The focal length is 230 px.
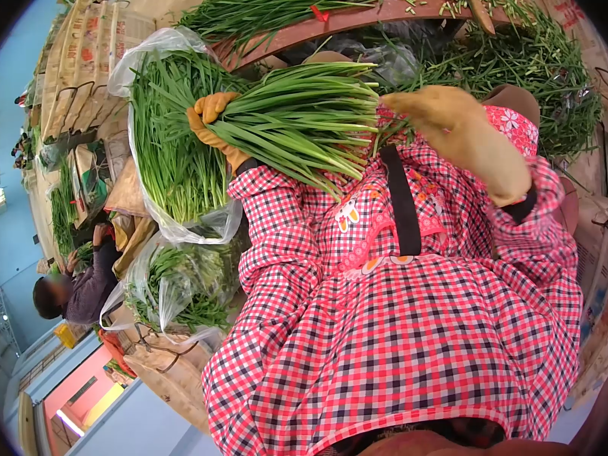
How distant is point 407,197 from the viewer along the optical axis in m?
0.30

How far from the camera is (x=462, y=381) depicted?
92 millimetres

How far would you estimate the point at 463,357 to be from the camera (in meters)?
0.11

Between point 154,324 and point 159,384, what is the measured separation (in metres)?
0.47

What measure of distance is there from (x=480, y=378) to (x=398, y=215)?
0.24m

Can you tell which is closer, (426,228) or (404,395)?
(404,395)

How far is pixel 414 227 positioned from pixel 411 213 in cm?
2.0

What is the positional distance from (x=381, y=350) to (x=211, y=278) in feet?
1.84

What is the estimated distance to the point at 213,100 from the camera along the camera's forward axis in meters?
0.30

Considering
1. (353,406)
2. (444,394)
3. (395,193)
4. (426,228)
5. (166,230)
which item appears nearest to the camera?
(444,394)

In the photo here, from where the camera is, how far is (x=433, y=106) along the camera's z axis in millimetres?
173

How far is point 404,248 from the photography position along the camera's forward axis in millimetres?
289

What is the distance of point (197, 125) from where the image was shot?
322 millimetres

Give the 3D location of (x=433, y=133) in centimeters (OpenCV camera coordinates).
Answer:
(13.5, -9.9, 20.1)

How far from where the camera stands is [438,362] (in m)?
0.11

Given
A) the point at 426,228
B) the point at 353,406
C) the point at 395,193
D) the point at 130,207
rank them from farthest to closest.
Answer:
the point at 130,207 > the point at 395,193 > the point at 426,228 > the point at 353,406

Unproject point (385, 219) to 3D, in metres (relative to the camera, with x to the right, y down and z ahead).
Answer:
(0.100, -0.011, 0.275)

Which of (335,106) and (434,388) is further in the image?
(335,106)

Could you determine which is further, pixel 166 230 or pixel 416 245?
pixel 166 230

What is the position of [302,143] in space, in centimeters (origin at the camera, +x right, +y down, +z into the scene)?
(-0.2, -10.9, 28.8)

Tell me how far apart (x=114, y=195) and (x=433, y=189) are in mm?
1319

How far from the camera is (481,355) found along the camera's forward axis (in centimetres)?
10.2

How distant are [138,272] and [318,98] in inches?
32.01
